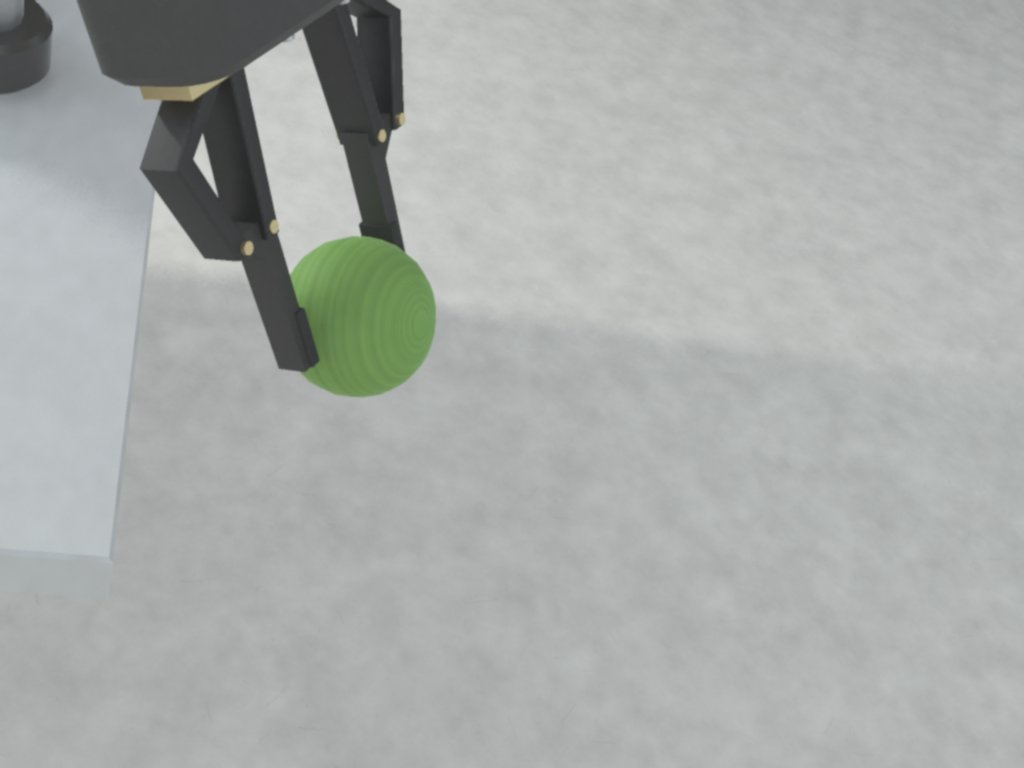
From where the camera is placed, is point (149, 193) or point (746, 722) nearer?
point (149, 193)

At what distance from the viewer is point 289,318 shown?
0.468 metres

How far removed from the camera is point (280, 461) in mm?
1586

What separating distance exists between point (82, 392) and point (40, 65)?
0.905ft

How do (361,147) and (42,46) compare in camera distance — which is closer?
(361,147)

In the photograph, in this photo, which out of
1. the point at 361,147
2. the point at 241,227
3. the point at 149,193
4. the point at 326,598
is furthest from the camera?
the point at 326,598

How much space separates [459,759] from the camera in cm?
136.2

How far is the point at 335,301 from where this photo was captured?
478mm

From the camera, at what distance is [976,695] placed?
63.91 inches

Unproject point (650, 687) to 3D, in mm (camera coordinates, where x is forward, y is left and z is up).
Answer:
(1495, -153, -335)

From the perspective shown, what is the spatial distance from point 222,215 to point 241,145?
25mm

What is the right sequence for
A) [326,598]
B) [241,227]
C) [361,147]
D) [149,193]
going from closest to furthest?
1. [241,227]
2. [361,147]
3. [149,193]
4. [326,598]

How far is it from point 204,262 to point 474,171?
0.520m

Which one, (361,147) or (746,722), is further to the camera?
(746,722)

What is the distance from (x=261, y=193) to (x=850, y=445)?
1574 millimetres

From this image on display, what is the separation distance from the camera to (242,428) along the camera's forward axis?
5.275ft

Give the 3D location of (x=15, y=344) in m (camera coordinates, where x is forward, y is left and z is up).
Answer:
(0.694, 0.254, 0.020)

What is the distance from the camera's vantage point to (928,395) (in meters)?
2.048

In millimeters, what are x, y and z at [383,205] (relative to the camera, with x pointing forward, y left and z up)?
(513, 49, 68)

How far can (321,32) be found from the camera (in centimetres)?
47.7

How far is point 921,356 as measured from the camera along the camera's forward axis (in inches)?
83.44

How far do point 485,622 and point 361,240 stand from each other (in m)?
1.051

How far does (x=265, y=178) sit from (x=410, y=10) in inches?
83.83
